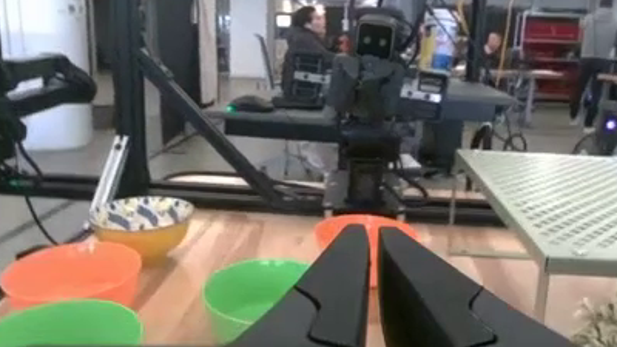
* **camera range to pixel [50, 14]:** 344.7 cm
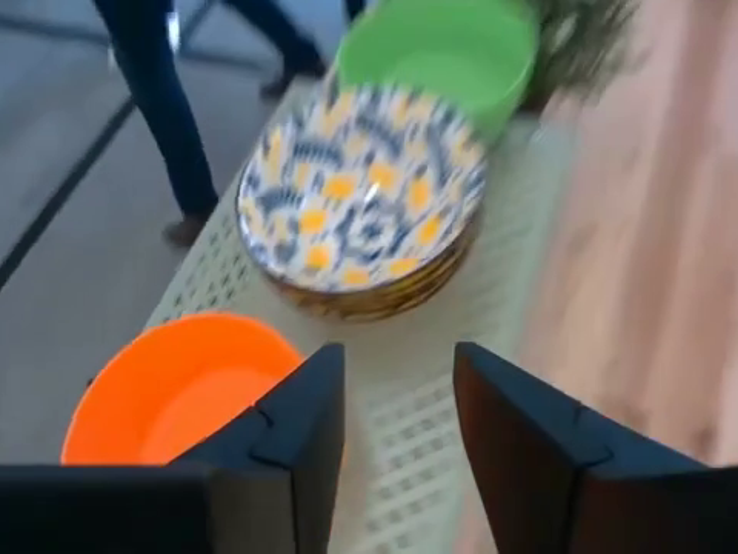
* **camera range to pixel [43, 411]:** 136.9 cm
